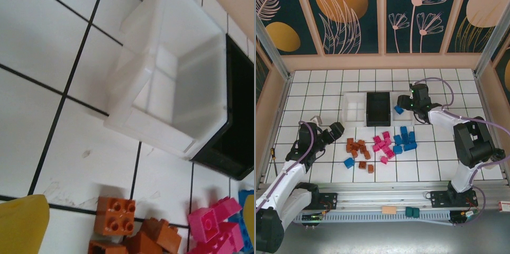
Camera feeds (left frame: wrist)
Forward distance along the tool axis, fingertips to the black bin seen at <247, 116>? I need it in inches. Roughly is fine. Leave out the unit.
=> 10
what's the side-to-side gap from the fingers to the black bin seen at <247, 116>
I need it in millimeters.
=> right by 169
